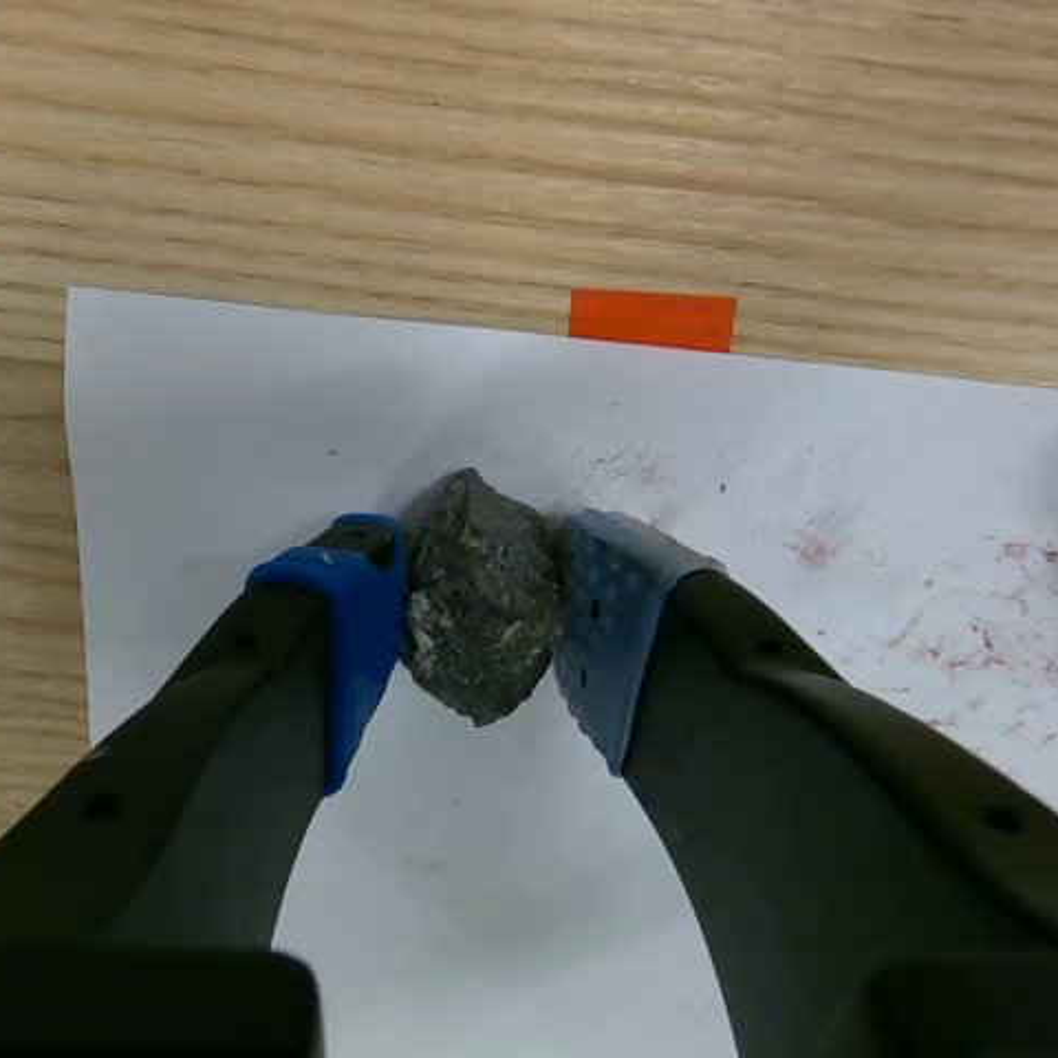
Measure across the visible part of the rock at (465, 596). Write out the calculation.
Actual size ≈ 2.2 cm
Opposite edges: (410, 592), (560, 605)
Size in the image = √((560 − 410)² + (605 − 592)²) = 151 px
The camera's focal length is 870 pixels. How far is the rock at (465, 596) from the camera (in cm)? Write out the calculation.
Depth = focal length × actual size / size in the image = 870 × 2.2 / 151 = 12.7 cm
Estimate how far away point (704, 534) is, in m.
0.120
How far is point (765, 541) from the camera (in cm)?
12.1
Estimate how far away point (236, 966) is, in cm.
5.0
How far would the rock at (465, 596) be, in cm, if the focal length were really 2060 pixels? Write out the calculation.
Depth = focal length × actual size / size in the image = 2060 × 2.2 / 151 = 30.0 cm
